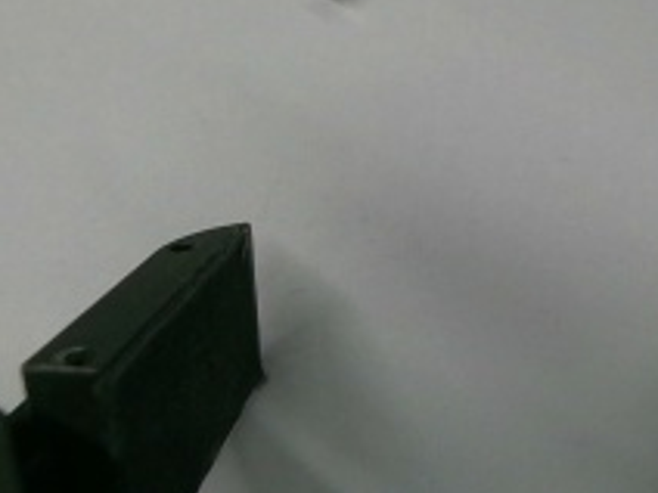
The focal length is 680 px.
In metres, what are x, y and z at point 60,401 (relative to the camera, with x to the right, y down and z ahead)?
(-0.022, 0.013, 0.063)

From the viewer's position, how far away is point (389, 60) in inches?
5.05

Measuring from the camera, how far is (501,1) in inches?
5.17

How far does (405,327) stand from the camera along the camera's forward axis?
0.343ft

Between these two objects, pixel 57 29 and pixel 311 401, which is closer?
pixel 311 401

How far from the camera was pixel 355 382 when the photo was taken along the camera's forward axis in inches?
4.03

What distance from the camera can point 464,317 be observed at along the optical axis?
0.10 meters

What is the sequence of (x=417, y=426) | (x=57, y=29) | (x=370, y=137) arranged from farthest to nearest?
(x=57, y=29) > (x=370, y=137) > (x=417, y=426)

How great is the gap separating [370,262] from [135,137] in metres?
0.05

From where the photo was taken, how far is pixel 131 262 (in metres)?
0.12

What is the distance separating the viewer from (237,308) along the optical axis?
87mm

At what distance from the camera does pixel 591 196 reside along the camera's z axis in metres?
0.11

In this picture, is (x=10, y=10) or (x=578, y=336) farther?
(x=10, y=10)

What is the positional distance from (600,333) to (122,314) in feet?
0.22

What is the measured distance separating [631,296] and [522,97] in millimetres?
42

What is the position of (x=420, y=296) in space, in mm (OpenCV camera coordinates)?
(15, 8, 106)

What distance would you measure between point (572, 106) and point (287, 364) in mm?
68

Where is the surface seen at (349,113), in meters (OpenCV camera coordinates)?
(0.004, -0.025, 0.124)

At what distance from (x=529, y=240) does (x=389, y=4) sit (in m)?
0.06

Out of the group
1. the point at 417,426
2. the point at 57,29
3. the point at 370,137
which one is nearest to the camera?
the point at 417,426

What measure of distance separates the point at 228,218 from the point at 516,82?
0.190ft

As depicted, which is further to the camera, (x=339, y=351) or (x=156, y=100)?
(x=156, y=100)

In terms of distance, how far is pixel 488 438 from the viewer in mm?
95
